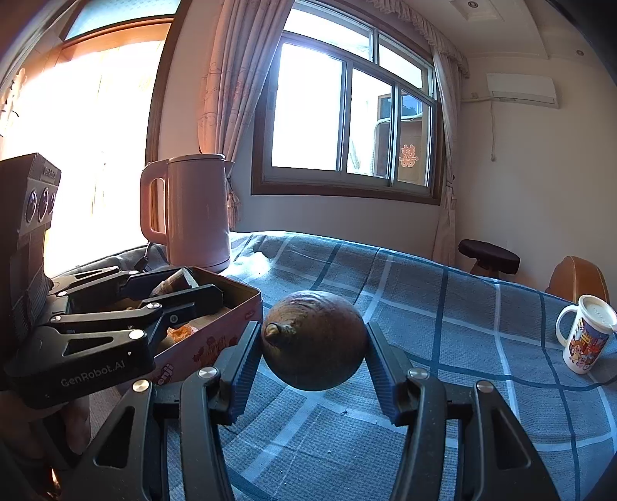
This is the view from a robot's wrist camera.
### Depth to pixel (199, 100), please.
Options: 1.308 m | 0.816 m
0.816 m

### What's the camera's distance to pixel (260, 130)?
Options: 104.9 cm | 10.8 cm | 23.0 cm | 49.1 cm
104.9 cm

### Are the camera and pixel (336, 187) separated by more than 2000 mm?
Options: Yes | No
No

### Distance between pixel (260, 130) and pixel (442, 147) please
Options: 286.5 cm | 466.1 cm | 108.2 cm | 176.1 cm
176.1 cm

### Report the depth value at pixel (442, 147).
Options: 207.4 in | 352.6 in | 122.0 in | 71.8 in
71.8 in

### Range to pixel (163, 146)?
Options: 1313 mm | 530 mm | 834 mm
834 mm

